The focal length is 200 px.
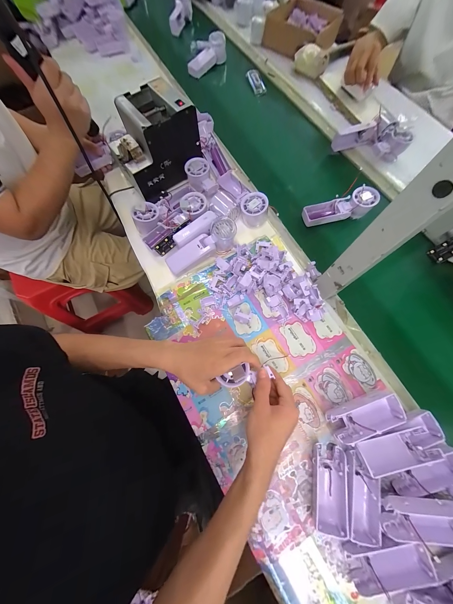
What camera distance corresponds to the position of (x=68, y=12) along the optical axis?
87.3 cm

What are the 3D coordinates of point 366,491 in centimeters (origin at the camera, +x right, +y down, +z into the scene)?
(22.6, 30.7, 32.7)

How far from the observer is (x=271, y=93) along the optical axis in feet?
2.23

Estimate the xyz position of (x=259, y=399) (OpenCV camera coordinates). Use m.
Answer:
(0.050, 0.145, 0.301)

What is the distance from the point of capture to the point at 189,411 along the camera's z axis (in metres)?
0.37

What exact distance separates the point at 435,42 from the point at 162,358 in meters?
1.28

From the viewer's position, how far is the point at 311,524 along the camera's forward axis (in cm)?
31.2

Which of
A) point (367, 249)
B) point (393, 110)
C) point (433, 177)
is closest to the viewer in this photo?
point (433, 177)

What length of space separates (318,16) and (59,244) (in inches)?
47.73

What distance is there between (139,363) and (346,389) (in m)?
0.37

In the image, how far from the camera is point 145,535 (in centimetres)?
36.9

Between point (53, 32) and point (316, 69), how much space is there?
1.13 meters

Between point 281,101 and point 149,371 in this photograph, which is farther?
point 281,101

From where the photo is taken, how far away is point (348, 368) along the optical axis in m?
0.38

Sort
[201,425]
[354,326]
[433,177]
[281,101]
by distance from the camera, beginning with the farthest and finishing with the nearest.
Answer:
[281,101], [354,326], [201,425], [433,177]

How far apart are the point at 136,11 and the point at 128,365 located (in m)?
1.74

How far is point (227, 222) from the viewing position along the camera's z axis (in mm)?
438

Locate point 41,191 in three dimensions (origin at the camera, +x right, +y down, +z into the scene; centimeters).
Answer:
(-47.6, -28.4, 52.0)

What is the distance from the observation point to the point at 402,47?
703mm

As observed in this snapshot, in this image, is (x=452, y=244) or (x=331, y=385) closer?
(x=331, y=385)

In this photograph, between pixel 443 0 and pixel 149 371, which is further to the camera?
pixel 443 0

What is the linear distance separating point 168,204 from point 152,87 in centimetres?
24.4

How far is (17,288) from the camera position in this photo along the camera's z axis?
0.70 m
